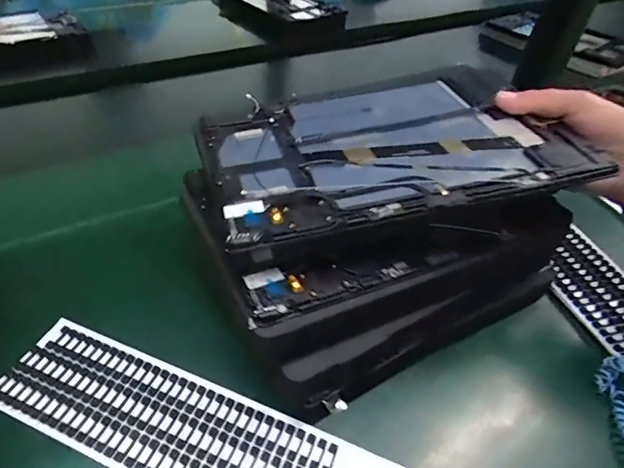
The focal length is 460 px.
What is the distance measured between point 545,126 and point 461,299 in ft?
0.435

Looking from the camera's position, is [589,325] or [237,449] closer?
[237,449]

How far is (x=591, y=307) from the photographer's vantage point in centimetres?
37.9

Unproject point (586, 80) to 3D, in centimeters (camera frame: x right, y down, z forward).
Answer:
(47.6, -26.8, 83.8)

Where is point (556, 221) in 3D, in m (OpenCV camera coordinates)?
(0.177, -0.009, 0.347)

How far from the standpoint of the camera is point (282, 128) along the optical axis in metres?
0.331

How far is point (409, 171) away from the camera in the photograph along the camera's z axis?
29.3 centimetres

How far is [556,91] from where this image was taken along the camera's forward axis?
32.8cm

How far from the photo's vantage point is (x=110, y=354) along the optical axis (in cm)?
30.6

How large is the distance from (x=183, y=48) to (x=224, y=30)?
0.622ft

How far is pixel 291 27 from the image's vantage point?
2.792ft

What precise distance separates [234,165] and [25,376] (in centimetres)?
19.6

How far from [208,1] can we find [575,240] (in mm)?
1024

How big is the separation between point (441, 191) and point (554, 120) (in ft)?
0.381

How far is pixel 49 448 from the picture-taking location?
0.258 metres

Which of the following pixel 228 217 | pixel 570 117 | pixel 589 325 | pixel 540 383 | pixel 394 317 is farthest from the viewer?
pixel 540 383

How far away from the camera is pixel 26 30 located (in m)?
0.690

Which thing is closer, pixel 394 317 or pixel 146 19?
pixel 394 317

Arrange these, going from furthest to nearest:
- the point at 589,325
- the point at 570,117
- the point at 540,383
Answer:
the point at 540,383 → the point at 589,325 → the point at 570,117

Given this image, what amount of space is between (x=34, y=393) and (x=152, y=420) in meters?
0.079

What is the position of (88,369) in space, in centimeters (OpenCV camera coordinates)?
(-15.0, 9.1, 29.6)

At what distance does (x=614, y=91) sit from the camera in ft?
2.299

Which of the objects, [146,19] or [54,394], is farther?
[146,19]
